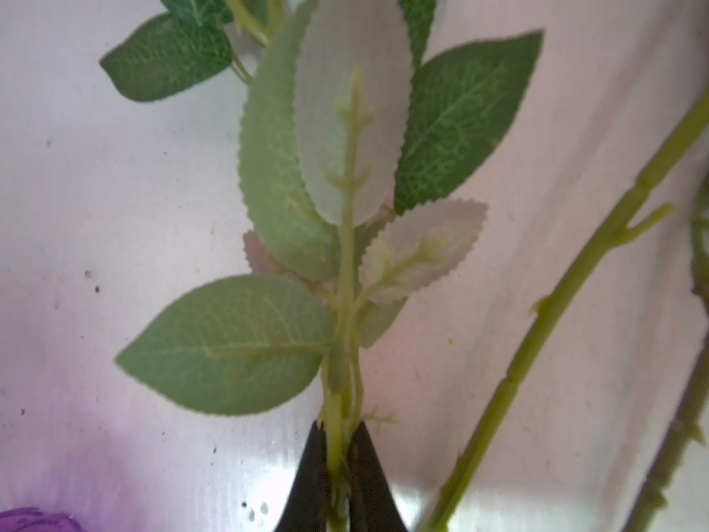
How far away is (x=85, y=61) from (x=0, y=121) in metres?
0.049

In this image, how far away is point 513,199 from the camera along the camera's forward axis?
0.313 ft

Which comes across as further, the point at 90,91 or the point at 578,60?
the point at 90,91

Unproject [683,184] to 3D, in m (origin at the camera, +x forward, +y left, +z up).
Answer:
(0.090, -0.091, 0.021)

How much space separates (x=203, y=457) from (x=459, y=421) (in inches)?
3.63

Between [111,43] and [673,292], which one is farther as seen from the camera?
[111,43]

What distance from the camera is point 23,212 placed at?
117 millimetres

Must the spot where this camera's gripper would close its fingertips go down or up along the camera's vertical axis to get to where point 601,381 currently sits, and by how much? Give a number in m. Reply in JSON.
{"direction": "up", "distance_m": 0.019}

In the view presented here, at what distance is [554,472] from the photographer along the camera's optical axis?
94mm

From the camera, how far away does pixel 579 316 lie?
9.3 centimetres

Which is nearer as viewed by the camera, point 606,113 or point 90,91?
point 606,113

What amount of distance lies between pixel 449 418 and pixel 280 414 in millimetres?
57

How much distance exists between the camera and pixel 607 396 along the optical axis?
93 millimetres

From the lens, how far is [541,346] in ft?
0.310

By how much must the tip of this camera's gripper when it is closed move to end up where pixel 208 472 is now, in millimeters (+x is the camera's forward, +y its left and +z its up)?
(13, 46, -22)

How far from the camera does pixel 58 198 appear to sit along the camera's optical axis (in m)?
0.115

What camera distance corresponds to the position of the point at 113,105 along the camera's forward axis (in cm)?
11.2

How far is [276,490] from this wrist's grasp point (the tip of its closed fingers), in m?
0.033

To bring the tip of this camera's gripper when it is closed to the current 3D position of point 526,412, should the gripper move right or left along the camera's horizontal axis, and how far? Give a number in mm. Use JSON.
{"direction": "right", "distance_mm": 60}

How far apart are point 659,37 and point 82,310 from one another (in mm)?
212

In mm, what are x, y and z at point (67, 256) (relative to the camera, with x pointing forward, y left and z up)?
(114, 119, 4)

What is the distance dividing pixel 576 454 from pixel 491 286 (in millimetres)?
52

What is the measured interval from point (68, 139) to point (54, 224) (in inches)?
1.32

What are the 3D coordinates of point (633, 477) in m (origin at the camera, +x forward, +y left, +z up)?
(0.092, -0.080, -0.057)

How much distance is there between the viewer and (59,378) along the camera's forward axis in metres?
0.114
